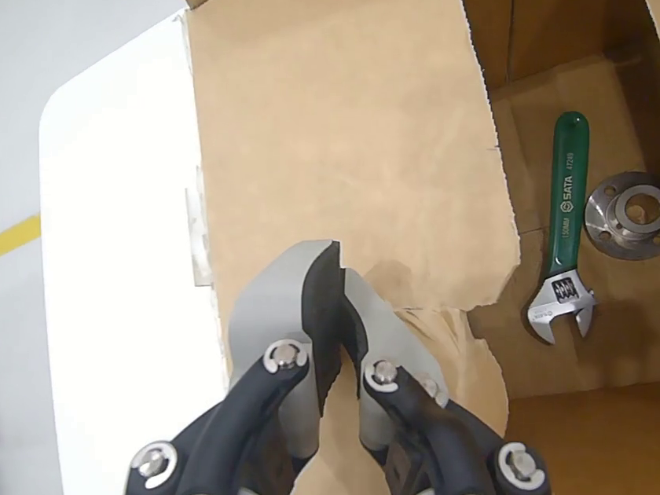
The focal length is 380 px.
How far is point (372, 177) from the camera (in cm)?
14.2
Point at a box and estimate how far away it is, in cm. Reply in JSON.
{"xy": [397, 27], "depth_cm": 14.1}
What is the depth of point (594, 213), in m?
0.243
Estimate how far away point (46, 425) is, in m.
1.263
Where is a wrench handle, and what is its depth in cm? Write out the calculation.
Pixel: (571, 137)
Opposite edges: (563, 271), (573, 111)
Size in the image = sqrt((573 - 563)**2 + (271 - 111)**2) = 160 px
Physical size ~ 11.0 cm
Depth = focal length * physical size / size in the image = 380 * 11.0 / 160 = 26.1 cm
